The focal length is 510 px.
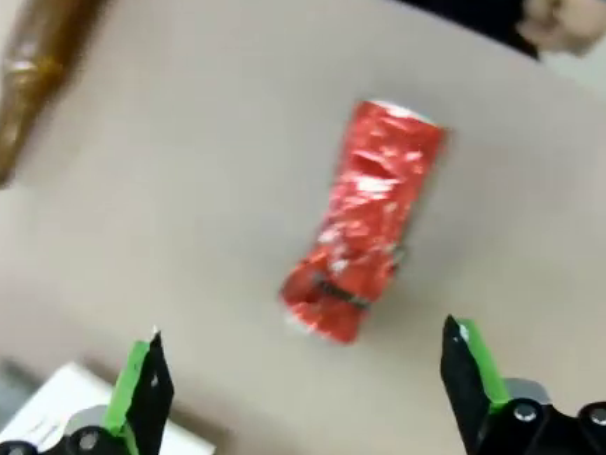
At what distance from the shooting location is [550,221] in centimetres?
25.8

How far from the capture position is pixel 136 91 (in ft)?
1.045

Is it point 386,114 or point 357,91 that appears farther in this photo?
point 357,91

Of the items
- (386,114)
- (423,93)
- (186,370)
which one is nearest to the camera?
(386,114)

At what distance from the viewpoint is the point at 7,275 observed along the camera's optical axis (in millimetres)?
350

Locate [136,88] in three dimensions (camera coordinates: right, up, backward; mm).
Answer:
(-111, 92, -319)

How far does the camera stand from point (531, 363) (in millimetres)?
262

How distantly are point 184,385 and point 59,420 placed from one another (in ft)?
0.282

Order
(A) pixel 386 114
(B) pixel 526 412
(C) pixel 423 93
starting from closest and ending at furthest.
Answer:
1. (B) pixel 526 412
2. (A) pixel 386 114
3. (C) pixel 423 93

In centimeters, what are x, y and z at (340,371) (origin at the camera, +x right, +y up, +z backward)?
(2.2, -8.4, -28.8)

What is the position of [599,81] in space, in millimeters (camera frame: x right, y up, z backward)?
(696, 337, -1018)

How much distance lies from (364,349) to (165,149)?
174mm

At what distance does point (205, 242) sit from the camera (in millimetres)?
307

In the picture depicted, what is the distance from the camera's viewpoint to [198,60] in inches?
12.08

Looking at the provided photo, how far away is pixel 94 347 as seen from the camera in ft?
1.084

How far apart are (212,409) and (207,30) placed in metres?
0.243

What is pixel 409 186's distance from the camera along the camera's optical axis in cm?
24.1

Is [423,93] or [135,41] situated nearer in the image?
[423,93]

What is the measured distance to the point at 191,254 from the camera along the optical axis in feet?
1.016

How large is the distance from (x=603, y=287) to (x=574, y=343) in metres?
0.036

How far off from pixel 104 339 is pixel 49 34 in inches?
8.37

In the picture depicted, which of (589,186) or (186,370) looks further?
(186,370)

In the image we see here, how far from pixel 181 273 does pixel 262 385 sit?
86mm
